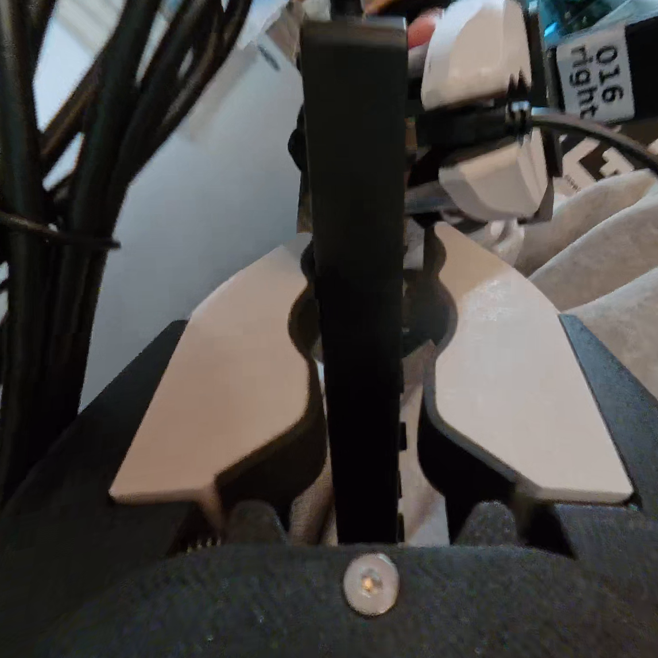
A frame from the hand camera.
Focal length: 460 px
How far is the surface at (38,390) from where the picture was taken (centimeters)? Just the number.
8.1
How far is the surface at (112,350) from where the picture was taken (centimeters)? Just the number.
16.3
How far is the surface at (26,140) from where the picture was taken (centimeters)? Just the number.
6.9
How far is the surface at (279,73) from where the picture was taken (centimeters)? Just the number.
50.1
